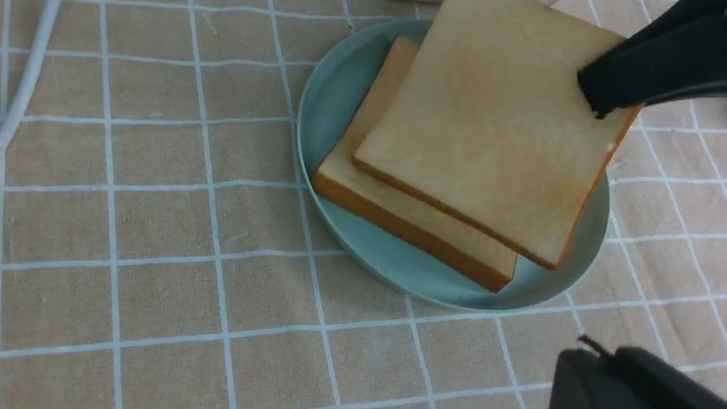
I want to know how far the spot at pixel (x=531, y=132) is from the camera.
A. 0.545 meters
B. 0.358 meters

B.

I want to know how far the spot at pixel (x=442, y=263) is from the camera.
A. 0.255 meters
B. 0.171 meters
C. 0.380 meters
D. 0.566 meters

C.

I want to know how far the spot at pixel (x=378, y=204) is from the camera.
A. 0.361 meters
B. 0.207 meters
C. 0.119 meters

A.

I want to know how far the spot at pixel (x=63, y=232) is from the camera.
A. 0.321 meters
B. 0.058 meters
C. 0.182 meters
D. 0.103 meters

A.

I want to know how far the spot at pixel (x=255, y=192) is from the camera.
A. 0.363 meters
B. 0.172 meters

A.

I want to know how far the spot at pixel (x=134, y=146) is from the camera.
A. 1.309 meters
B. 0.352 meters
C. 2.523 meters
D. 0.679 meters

B.

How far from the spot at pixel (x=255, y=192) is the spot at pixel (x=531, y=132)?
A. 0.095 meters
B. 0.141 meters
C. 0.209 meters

B.

